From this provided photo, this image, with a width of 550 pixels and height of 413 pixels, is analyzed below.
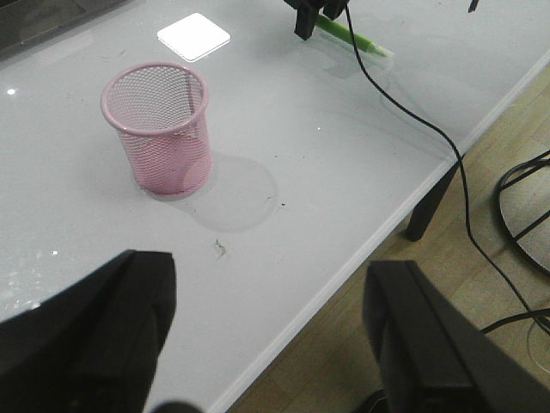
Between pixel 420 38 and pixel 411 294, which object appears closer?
pixel 411 294

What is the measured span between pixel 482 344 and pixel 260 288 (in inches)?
11.84

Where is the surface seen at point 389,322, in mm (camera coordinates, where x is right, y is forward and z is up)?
(24, 90, -29)

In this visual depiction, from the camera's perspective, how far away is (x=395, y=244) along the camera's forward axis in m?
1.22

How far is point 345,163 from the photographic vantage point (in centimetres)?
45.0

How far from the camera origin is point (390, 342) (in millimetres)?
89

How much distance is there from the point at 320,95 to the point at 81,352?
0.46 meters

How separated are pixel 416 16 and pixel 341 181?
0.32m

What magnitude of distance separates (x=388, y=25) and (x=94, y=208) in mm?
451

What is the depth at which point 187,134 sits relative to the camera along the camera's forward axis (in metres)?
0.35

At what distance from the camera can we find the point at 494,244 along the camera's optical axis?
1.23m

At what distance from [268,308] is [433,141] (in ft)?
0.86

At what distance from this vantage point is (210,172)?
437 millimetres

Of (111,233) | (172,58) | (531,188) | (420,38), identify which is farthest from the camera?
(531,188)

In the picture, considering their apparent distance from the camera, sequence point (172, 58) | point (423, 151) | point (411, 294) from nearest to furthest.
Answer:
point (411, 294) → point (423, 151) → point (172, 58)

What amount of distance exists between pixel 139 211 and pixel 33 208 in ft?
0.33

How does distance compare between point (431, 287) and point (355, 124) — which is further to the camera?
point (355, 124)

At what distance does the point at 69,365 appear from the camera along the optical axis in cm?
7.4

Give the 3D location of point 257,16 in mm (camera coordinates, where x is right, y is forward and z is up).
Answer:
(-26, 593, 239)

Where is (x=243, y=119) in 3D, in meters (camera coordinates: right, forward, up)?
(-0.037, 0.482, 0.078)

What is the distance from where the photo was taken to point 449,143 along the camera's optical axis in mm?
468

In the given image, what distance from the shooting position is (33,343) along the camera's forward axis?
70 millimetres

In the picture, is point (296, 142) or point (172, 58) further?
point (172, 58)
